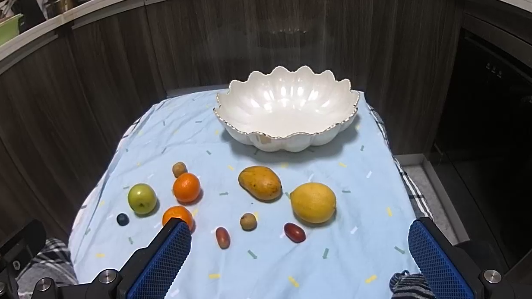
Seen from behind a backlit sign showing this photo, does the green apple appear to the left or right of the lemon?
right

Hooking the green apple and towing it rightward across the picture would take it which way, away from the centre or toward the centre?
toward the centre

